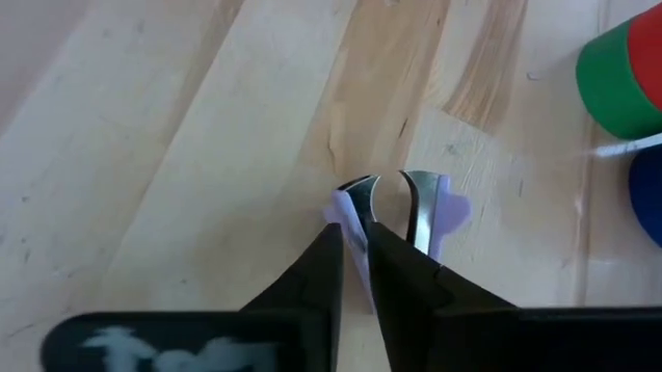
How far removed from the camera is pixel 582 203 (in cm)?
16.6

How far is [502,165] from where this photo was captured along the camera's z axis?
0.516ft

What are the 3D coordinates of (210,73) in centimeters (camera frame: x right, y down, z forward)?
(-4.6, -4.3, 12.9)

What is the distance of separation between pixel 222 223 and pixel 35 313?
5.9 cm

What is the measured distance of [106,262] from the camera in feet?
0.353

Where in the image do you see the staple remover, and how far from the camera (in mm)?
(424, 213), 119 mm

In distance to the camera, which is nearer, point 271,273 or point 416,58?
point 271,273

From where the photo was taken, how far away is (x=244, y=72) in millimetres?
132

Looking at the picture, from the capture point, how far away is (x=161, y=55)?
0.410ft

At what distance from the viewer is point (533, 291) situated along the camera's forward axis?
0.488 ft

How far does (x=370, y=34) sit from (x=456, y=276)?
4.69 inches

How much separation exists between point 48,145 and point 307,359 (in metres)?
0.120

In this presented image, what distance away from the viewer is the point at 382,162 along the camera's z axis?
0.141 m

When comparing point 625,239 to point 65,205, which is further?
point 625,239

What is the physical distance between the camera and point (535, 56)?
0.583ft

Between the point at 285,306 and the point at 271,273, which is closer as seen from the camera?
the point at 285,306

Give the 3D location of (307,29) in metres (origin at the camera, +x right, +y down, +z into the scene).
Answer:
(-0.010, -0.067, 0.144)

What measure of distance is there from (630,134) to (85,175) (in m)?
0.249
